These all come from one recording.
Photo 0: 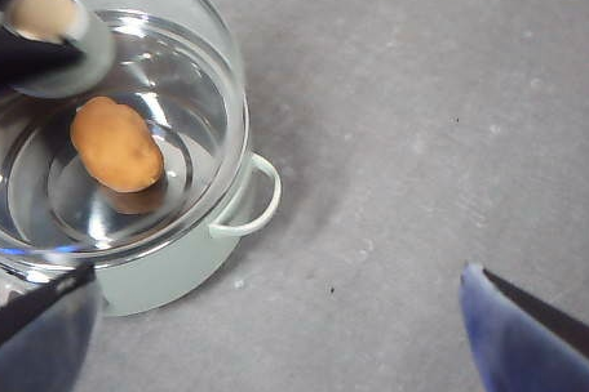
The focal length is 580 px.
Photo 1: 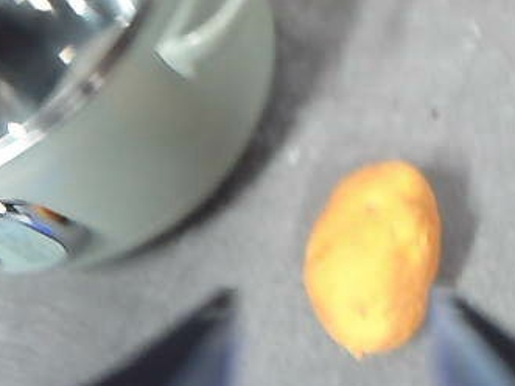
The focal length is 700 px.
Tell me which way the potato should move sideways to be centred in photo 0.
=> Right.
